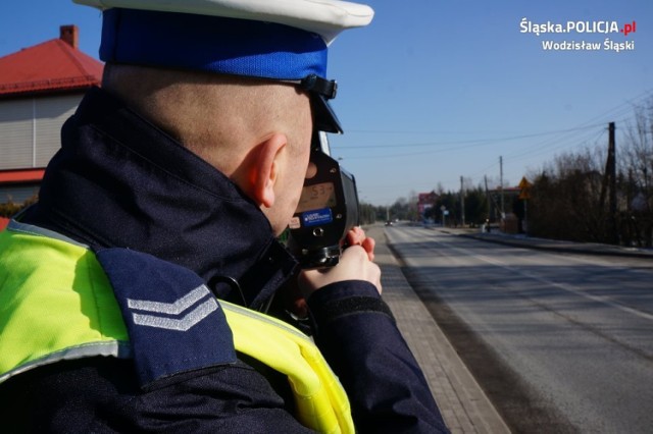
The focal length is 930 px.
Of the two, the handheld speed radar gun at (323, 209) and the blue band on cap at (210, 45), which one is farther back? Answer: The handheld speed radar gun.
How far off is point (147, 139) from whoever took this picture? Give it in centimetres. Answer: 79.9 cm.
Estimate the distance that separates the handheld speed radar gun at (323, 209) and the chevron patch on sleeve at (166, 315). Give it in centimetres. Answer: 38.5 cm.
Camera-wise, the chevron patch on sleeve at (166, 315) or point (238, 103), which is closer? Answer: The chevron patch on sleeve at (166, 315).
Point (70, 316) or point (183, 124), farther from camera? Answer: Point (183, 124).
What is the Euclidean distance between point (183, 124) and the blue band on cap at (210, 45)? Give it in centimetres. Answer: 7.3 cm.
